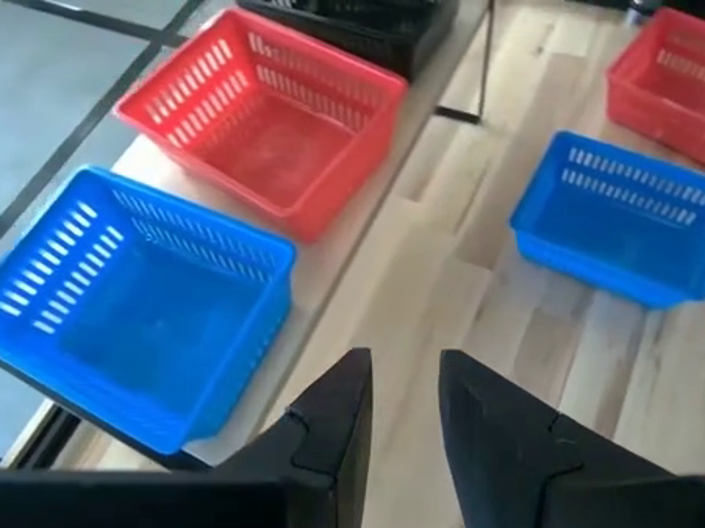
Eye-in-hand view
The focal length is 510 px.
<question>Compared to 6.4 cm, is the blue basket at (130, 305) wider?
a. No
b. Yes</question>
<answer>b</answer>
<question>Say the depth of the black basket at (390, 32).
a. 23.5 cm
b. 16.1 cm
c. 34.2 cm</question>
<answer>c</answer>
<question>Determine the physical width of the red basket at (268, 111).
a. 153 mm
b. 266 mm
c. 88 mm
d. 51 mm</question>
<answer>a</answer>
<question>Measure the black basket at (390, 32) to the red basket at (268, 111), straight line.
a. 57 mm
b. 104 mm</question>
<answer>b</answer>
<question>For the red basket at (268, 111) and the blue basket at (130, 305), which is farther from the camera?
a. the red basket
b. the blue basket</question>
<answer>a</answer>
